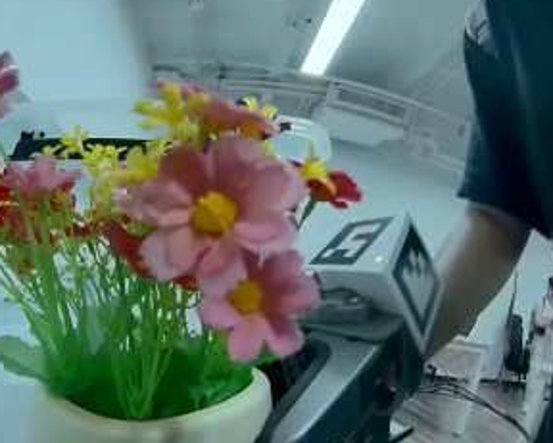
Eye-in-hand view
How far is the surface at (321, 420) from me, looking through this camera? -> Roughly 10.7 cm
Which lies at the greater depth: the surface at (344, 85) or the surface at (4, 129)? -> The surface at (344, 85)
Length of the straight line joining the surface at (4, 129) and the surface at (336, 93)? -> Roughly 353.5 cm
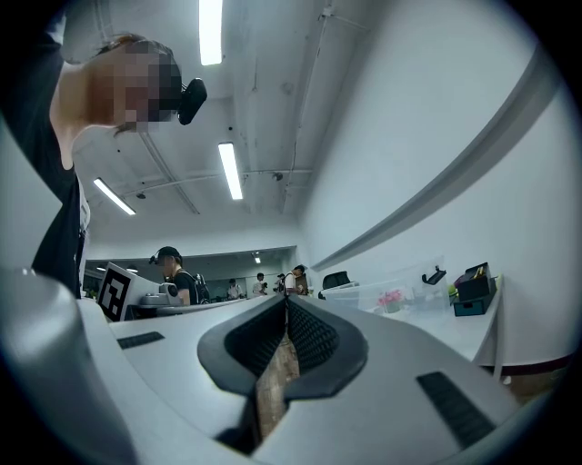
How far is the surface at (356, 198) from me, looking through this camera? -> Roughly 147.5 cm
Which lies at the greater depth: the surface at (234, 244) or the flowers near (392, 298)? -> The surface at (234, 244)
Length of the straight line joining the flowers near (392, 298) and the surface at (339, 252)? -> Roughly 193.2 cm
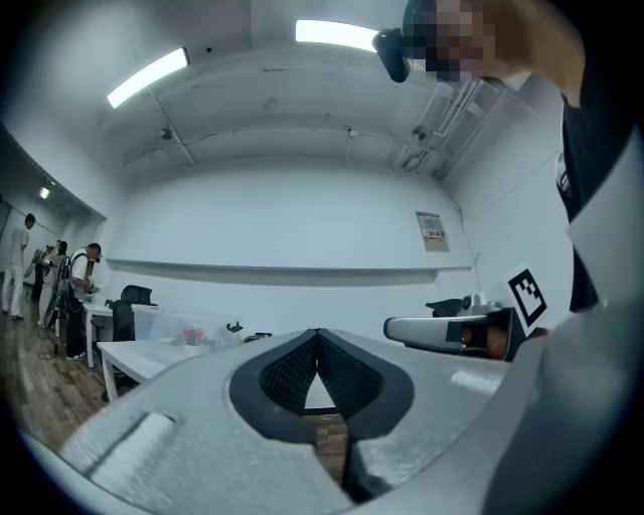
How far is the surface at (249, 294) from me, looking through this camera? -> Roughly 143.9 cm
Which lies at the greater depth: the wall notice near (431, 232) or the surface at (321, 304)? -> The wall notice near (431, 232)
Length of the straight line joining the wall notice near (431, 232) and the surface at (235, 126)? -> Roughly 285.2 cm
